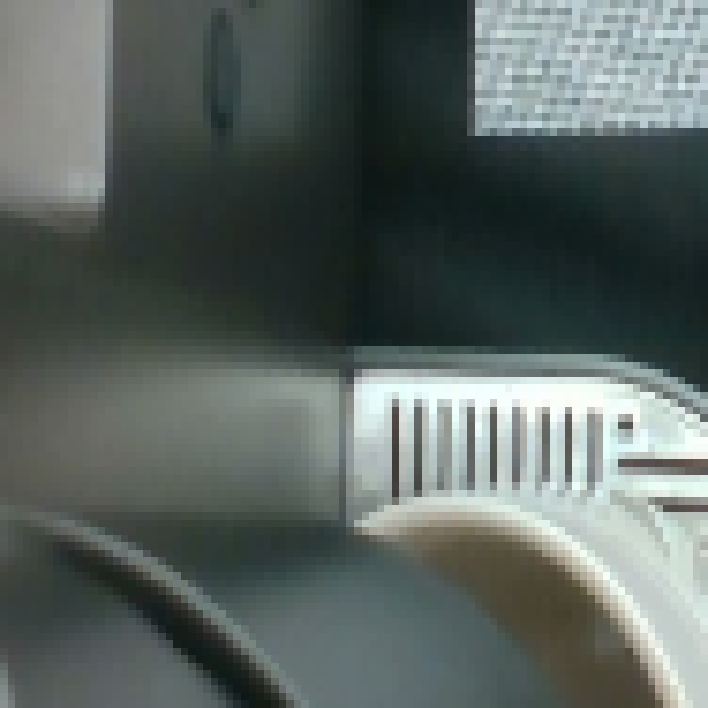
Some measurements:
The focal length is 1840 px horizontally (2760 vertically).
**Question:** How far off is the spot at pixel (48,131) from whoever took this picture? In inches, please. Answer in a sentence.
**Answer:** From the look of it, the spot at pixel (48,131) is 12.3 in from the camera.

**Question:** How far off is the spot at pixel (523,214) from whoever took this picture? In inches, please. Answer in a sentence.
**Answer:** From the look of it, the spot at pixel (523,214) is 16.7 in from the camera.

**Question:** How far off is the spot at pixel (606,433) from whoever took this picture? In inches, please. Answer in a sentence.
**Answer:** From the look of it, the spot at pixel (606,433) is 15.4 in from the camera.

